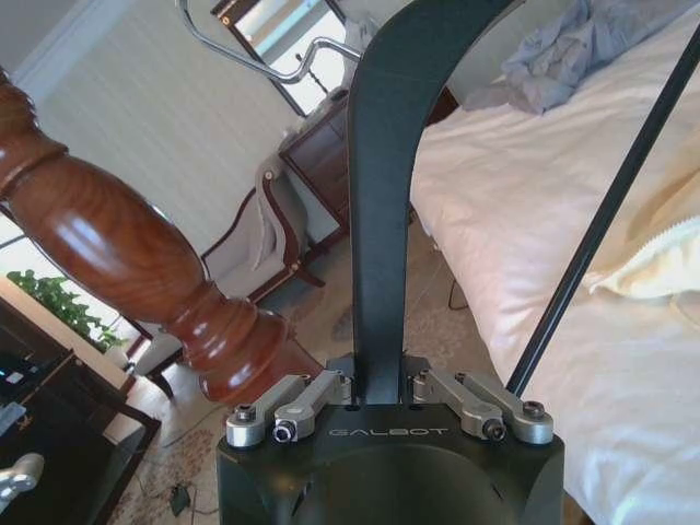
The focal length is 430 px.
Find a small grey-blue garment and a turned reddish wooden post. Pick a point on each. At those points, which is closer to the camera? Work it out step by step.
Small grey-blue garment: at (555, 57), depth ≈ 96.7 cm
Turned reddish wooden post: at (85, 219), depth ≈ 28.0 cm
Comparison: 28.0 < 96.7
Answer: turned reddish wooden post
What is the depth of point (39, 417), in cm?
243.6
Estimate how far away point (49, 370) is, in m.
2.605
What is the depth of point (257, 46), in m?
3.101
